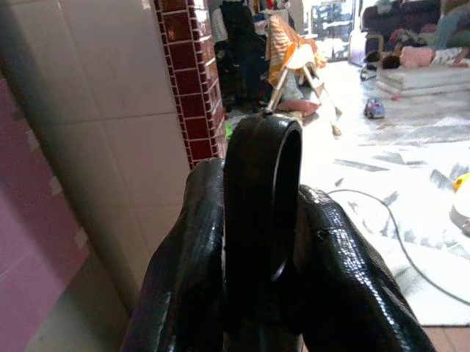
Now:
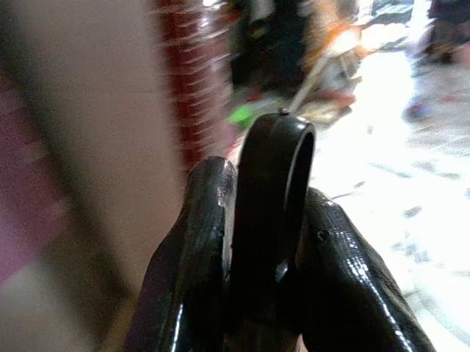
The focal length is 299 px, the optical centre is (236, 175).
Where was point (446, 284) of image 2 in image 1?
[433, 258]
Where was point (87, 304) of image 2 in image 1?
[110, 334]
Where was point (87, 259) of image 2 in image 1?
[105, 289]
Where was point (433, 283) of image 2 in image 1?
[422, 258]
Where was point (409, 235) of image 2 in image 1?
[393, 219]
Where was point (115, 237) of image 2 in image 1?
[129, 263]
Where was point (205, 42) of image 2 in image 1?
[209, 66]
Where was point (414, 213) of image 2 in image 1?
[392, 200]
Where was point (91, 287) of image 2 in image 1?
[112, 316]
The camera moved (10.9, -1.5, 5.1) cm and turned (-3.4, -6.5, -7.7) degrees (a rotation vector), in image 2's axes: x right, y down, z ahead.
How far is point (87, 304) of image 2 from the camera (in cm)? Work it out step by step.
Same point in image 1: (110, 334)
Lens distortion: small
Corrected for the turn = (110, 334) rotated by (3.4, 6.5, 7.7) degrees = (134, 291)
Disparity in x = 134 − 87 = 47 px
Pixels from centre = 134 − 236 = -102 px
Depth = (focal length × move right − pixels from centre × move ahead) ÷ disparity = (299 × 10.9 − (-102) × 5.1) ÷ 47 = (3259.1 − (-520.2)) ÷ 47 = 3779.3 ÷ 47 = 80.4 cm
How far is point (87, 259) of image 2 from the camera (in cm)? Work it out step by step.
Same point in image 1: (105, 289)
Lens distortion: small
Corrected for the turn = (105, 289) rotated by (3.4, 6.5, 7.7) degrees = (134, 250)
Disparity in x = 134 − 87 = 47 px
Pixels from centre = 134 − 236 = -102 px
Depth = (focal length × move right − pixels from centre × move ahead) ÷ disparity = (299 × 10.9 − (-102) × 5.1) ÷ 47 = (3259.1 − (-520.2)) ÷ 47 = 3779.3 ÷ 47 = 80.4 cm
